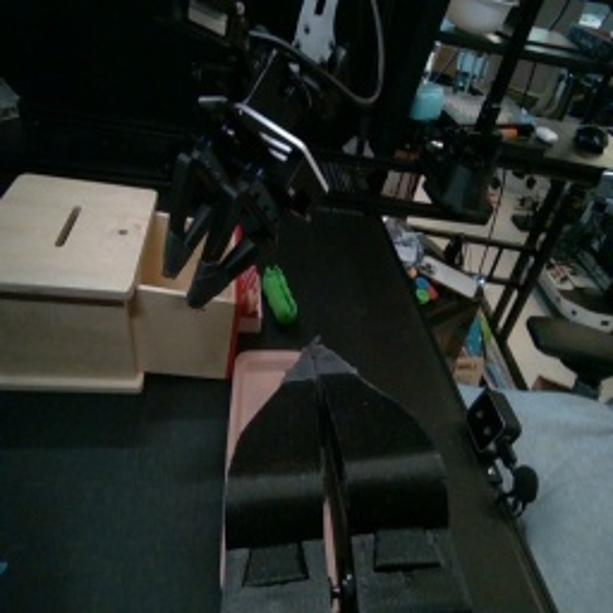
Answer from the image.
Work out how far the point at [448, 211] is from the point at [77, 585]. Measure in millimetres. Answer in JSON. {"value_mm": 982}
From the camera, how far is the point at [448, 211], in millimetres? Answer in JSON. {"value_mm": 1019}
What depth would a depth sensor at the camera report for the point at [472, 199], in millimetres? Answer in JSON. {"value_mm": 999}
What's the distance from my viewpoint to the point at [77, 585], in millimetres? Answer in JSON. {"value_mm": 345}
